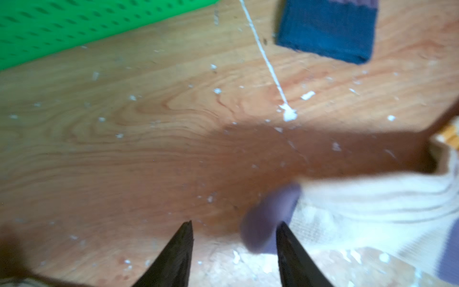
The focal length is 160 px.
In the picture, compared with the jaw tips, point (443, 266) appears lower.
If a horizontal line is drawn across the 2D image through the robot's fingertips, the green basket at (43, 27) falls above it.
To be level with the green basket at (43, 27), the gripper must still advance 4.3 cm.
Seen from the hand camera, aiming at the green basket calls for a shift up.
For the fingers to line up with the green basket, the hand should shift 10.5 cm left.
